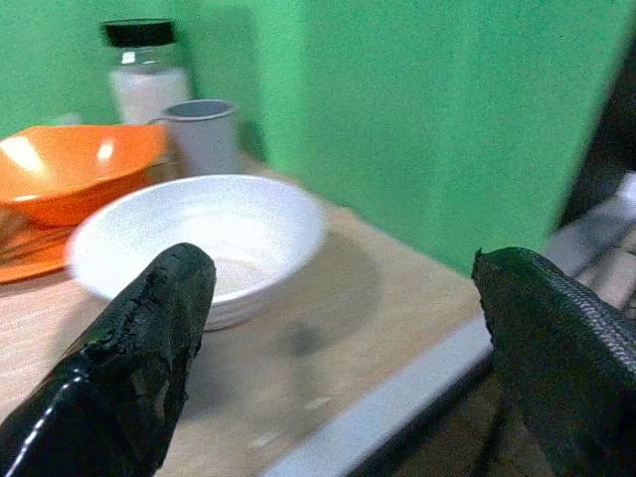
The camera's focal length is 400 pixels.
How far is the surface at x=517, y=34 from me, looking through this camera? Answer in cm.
22.2

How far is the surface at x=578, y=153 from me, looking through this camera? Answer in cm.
21.9

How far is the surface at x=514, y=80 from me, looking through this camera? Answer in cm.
23.2

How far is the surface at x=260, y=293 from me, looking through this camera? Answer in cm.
23.1

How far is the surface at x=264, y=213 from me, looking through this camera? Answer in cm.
31.6

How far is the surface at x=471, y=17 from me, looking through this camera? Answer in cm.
24.0

